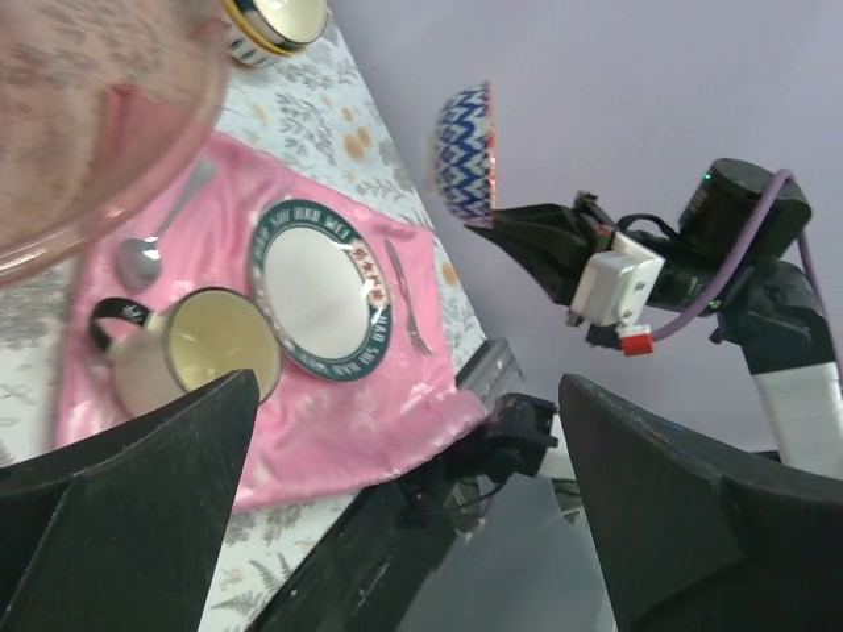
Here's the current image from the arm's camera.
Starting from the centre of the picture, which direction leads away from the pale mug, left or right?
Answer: right
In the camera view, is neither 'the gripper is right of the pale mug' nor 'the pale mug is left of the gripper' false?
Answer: yes
